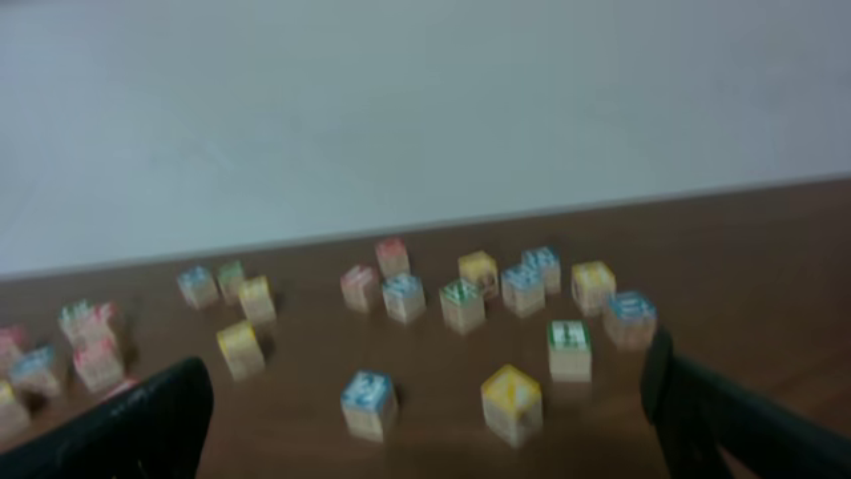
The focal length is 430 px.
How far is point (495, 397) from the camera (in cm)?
29.5
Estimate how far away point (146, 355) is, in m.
0.443
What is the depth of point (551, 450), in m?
0.287
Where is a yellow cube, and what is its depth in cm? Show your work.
Pixel: (476, 265)
Edges: (460, 275), (497, 275)
Size in the image = 497 - 460 = 37 px
Real size ≈ 3.8 cm
Distance from the camera = focal length × real size / size in the image = 430 × 3.8 / 37 = 44.2 cm
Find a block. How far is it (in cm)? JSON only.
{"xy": [512, 406], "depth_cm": 28.6}
